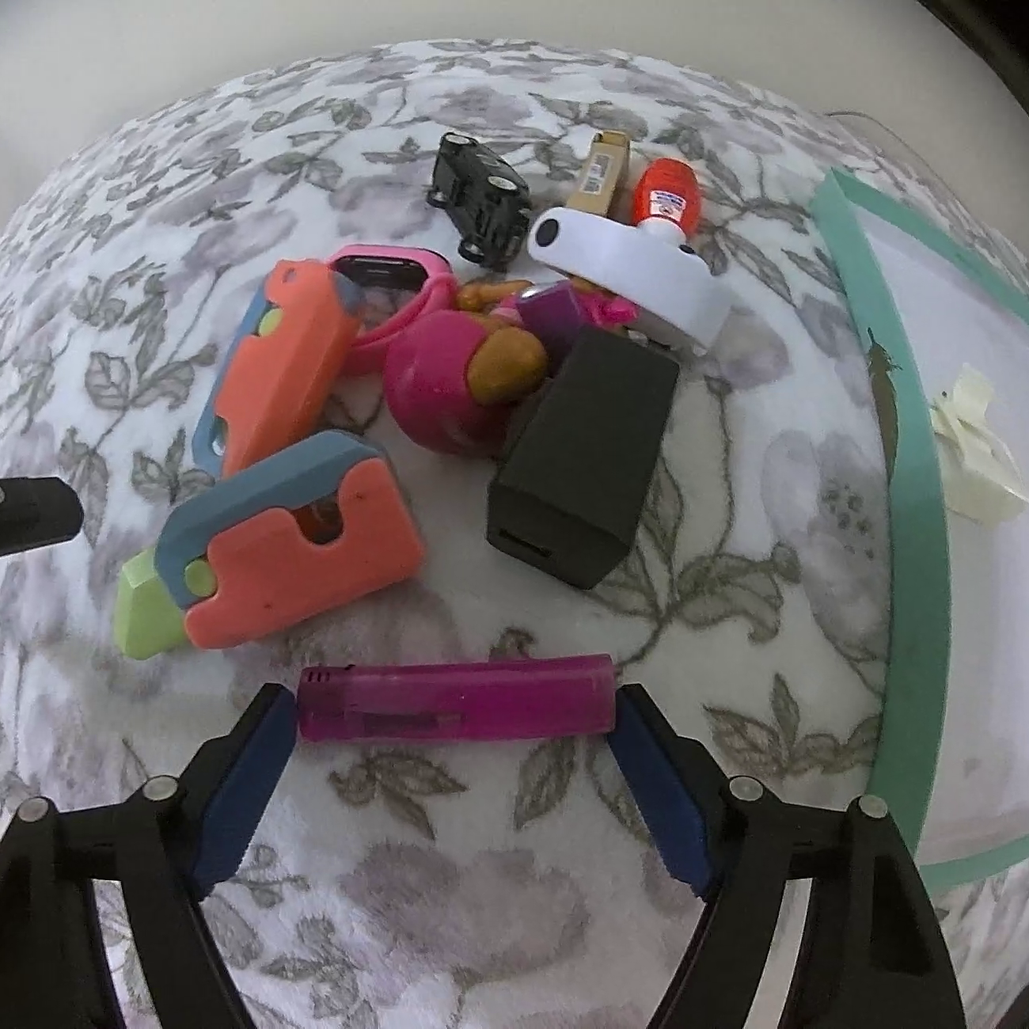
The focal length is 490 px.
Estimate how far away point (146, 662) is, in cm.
13.6
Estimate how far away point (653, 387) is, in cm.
9.6
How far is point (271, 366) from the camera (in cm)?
12.0
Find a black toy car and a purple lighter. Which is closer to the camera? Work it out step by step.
Black toy car: at (484, 198), depth ~ 13.4 cm
Purple lighter: at (559, 694), depth ~ 10.7 cm
Compare the depths: 10.7 < 13.4
Answer: purple lighter
